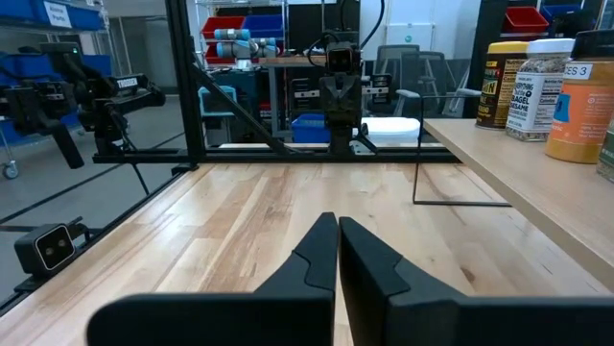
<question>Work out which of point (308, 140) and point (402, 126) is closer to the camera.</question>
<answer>point (402, 126)</answer>
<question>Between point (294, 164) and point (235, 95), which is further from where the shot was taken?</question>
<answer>point (235, 95)</answer>
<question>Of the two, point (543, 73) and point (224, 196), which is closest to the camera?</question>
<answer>point (543, 73)</answer>
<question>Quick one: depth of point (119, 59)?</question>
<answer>around 4.02 metres</answer>
